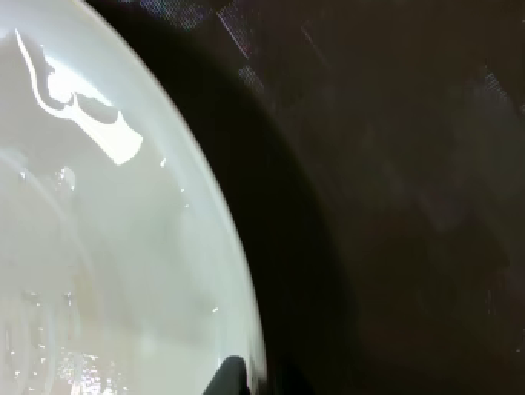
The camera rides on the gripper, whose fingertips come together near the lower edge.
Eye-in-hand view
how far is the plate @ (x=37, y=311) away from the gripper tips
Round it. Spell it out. Two inches.
